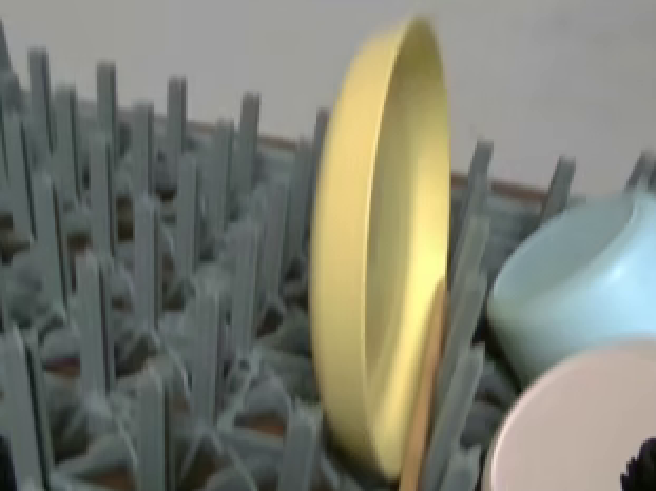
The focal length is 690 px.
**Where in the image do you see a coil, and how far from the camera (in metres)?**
not in this picture

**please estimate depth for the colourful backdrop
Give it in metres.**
no colourful backdrop in view

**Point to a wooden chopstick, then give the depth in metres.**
column 412, row 454, 0.274 meters

